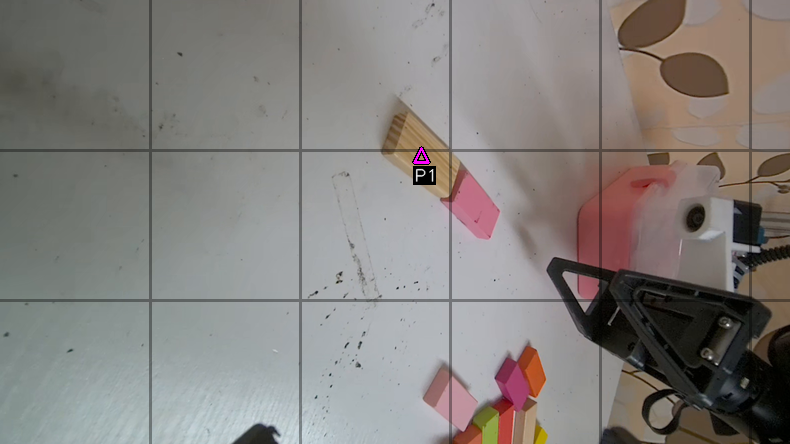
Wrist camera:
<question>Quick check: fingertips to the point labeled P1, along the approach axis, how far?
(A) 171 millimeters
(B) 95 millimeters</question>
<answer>A</answer>
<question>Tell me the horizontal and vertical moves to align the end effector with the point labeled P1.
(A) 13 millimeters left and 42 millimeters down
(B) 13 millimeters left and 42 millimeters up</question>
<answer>B</answer>
